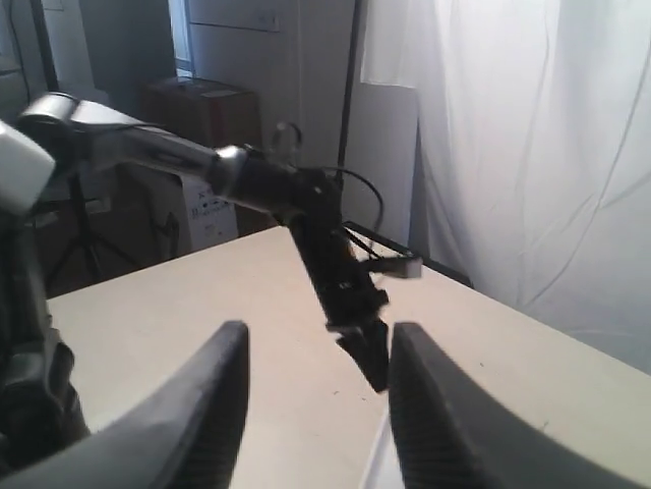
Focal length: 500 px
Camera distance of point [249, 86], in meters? 2.345
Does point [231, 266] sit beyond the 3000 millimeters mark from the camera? no
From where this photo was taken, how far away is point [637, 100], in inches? 32.5
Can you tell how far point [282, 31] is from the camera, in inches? 80.2
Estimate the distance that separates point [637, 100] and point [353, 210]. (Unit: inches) 43.1
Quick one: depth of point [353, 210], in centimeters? 183.1
